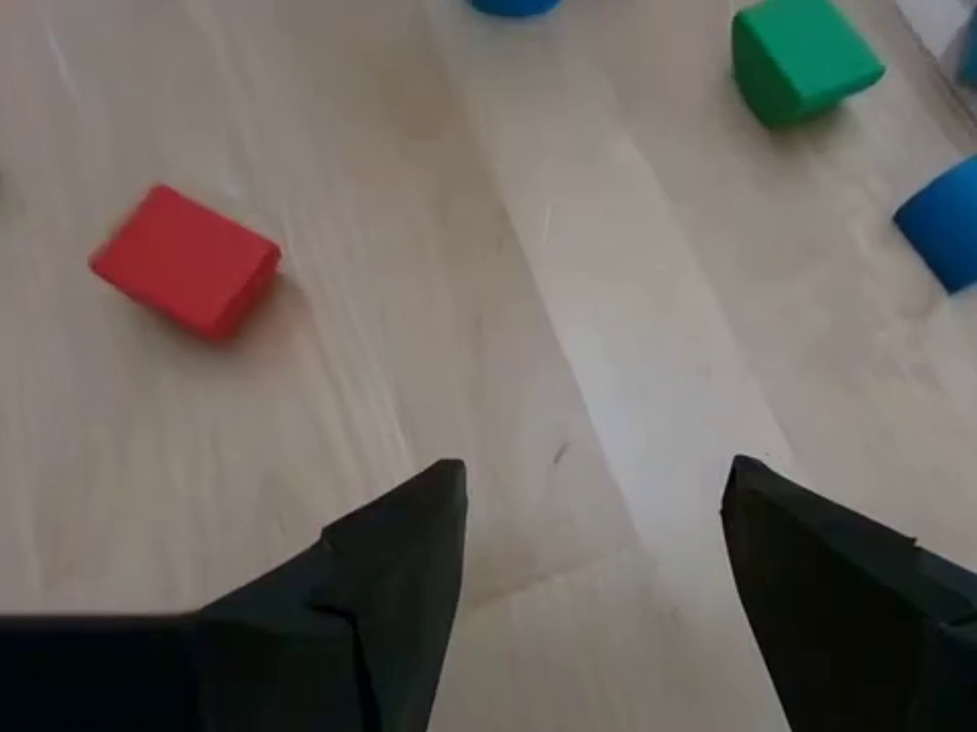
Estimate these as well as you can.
the small red block near (182,257) span across: 4.0 cm.
the small red block near (182,257) range from camera: 16.8 cm.
